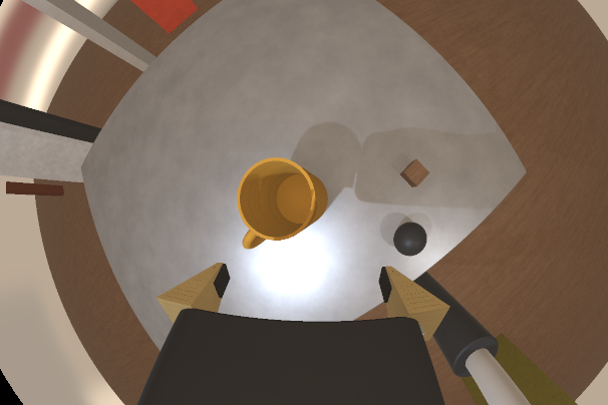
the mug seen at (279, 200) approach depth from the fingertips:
17.3 cm
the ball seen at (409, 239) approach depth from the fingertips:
10.1 cm
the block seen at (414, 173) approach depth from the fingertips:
14.8 cm
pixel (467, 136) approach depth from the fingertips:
18.4 cm
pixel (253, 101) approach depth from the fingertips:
24.6 cm
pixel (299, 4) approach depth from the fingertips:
32.6 cm
